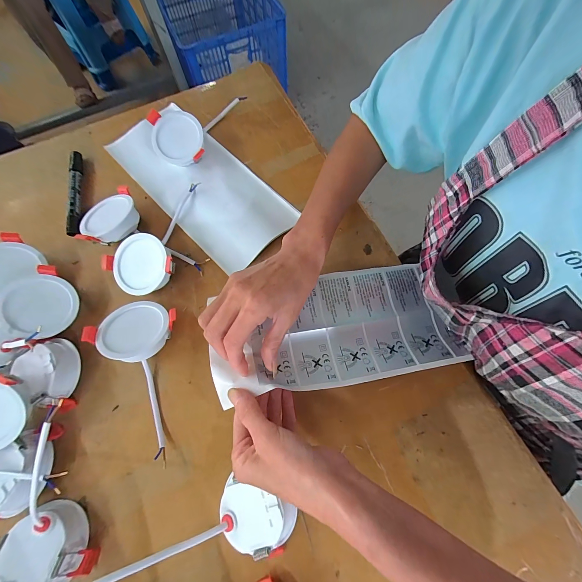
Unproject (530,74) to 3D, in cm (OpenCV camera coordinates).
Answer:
(14.3, -12.9, 16.3)

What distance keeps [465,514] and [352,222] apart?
331 millimetres

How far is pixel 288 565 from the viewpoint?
25.2cm

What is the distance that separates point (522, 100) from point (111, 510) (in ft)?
1.567

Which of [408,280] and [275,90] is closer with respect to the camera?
[408,280]

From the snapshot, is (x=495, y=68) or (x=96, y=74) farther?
(x=96, y=74)

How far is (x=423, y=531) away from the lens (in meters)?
0.187

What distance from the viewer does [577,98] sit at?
148 mm

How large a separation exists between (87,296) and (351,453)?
14.39 inches

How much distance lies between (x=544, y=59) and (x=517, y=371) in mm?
198

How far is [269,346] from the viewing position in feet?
0.843

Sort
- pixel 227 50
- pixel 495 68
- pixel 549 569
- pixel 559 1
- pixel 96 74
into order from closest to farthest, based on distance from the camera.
pixel 559 1 → pixel 495 68 → pixel 549 569 → pixel 227 50 → pixel 96 74

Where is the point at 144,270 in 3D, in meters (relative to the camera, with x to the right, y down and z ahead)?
(-0.172, -0.024, 0.320)

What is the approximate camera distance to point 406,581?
163 mm

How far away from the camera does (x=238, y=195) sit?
1.241 feet

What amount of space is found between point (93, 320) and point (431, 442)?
16.10 inches

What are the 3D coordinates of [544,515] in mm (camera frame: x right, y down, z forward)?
(238, 211, 256)

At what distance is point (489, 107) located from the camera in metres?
0.211

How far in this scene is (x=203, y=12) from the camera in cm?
162.1

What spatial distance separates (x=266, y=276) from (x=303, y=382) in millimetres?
112

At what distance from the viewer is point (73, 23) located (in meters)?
1.424

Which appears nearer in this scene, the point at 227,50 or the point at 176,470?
the point at 176,470

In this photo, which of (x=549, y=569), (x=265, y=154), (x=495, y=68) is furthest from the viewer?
(x=265, y=154)
